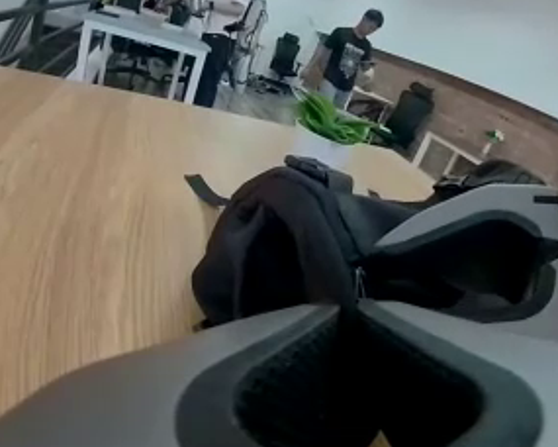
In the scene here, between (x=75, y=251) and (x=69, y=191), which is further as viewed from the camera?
(x=69, y=191)

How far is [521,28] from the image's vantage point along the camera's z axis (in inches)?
78.13

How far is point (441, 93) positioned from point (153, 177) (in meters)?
3.708

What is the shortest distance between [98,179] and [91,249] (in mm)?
116

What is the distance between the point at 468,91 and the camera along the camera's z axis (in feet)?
8.825

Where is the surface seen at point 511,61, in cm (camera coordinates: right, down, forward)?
(241.0, -162.8, 216.5)

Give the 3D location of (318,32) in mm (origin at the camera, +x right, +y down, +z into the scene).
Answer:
(656, -3735, 4999)

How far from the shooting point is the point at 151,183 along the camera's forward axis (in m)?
0.364

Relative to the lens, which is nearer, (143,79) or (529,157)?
(529,157)

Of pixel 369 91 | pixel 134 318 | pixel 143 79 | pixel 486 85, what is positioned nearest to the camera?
pixel 134 318

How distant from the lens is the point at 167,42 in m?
1.558

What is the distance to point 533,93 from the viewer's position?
2.048m

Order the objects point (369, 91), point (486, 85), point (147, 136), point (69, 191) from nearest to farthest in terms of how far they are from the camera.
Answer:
point (69, 191)
point (147, 136)
point (486, 85)
point (369, 91)

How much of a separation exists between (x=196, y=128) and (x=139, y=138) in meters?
0.130

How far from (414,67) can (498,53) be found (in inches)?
47.15

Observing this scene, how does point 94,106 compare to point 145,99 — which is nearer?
point 94,106

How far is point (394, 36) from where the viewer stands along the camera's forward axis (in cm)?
344.1

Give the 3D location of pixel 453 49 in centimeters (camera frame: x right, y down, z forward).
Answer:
(205.3, -204.7, 272.5)

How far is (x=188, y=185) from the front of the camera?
0.389 m

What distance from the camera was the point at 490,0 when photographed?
2.186 m

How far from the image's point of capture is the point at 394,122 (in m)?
3.391

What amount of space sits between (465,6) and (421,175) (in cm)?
342.0

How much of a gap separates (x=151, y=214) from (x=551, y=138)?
10.751ft
